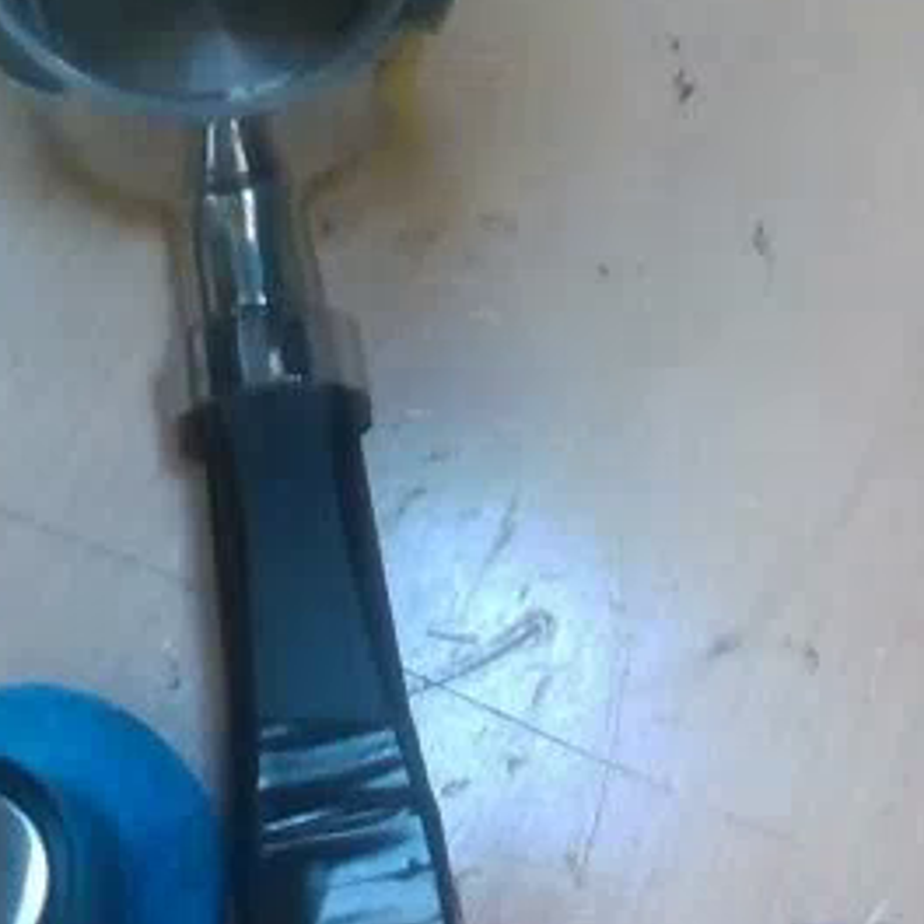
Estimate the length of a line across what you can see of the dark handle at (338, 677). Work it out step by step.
Real size ≈ 2.1 cm
Edges: (227, 688), (401, 672)
Size in pixels = sqrt((401 - 227)^2 + (688 - 672)^2) = 175 px
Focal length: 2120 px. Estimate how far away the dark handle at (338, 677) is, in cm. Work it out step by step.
Distance = focal length * real size / size in pixels = 2120 * 2.1 / 175 = 25.4 cm
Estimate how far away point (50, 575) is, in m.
0.285
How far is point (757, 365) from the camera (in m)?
0.302
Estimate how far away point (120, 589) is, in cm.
28.5
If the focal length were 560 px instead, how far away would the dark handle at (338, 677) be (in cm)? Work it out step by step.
Distance = focal length * real size / size in pixels = 560 * 2.1 / 175 = 6.7 cm
